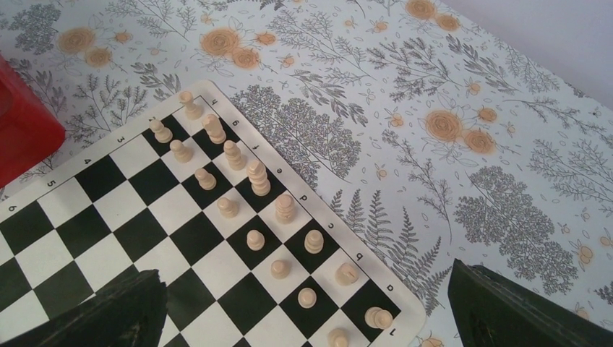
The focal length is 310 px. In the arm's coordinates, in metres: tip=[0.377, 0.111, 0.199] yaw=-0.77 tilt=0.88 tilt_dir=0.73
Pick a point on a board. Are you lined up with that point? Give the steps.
Board: at (118, 217)
Where the gripper would land if it went straight down: (299, 307)
Gap right in the picture ≈ -0.171 m
Gap up in the picture ≈ 0.078 m
Picture right, in the arm's axes = (cos(yaw), sin(yaw)) = (cos(-0.77), sin(-0.77)) = (0.718, -0.696)
Picture up, in the arm's axes = (-sin(yaw), cos(yaw)) = (0.696, 0.718)
Move = gap right · picture right + gap up · picture up = -0.171 · (0.718, -0.696) + 0.078 · (0.696, 0.718) = (-0.068, 0.175) m
Goal = tip + move = (0.377, 0.111) + (-0.068, 0.175) = (0.309, 0.286) m
Distance to move = √((-0.068)² + 0.175²) = 0.188 m
Lined up (within 0.02 m)? 0.188 ≥ 0.02, so no
